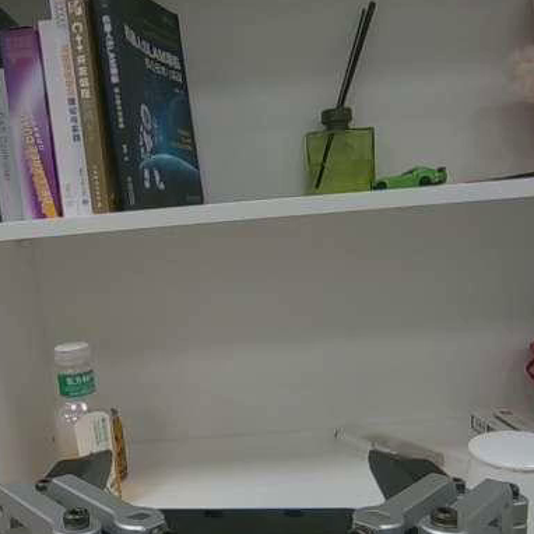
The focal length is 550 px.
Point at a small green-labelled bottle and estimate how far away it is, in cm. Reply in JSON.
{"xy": [340, 153], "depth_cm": 73.4}
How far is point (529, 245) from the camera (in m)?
0.794
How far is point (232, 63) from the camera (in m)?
0.750
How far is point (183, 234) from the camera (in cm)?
64.8
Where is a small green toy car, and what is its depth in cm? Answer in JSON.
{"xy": [421, 176], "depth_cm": 55.5}
